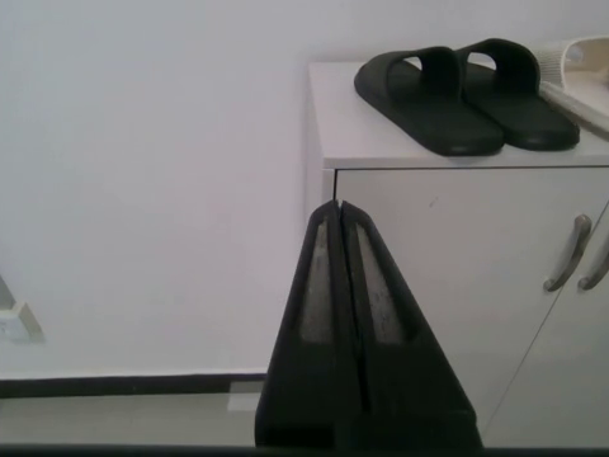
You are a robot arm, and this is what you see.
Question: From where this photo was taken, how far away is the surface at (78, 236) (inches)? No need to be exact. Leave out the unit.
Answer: 22

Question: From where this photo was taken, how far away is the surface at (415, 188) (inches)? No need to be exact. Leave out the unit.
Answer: 11

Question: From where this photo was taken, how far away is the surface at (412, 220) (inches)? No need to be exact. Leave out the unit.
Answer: 11

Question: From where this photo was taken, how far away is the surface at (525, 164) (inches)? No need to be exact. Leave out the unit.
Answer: 11

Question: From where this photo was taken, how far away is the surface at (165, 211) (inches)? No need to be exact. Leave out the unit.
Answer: 22

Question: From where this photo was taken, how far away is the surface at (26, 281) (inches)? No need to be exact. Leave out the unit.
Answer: 24

